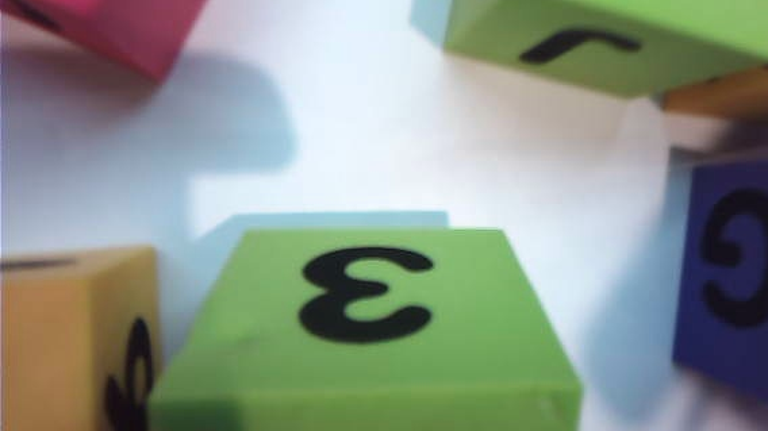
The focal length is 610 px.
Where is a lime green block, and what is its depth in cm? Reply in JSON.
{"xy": [349, 357], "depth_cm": 7.6}
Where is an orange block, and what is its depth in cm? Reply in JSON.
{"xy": [83, 360], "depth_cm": 8.1}
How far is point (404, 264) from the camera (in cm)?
10.3
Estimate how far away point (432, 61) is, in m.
0.15
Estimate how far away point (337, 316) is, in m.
0.09
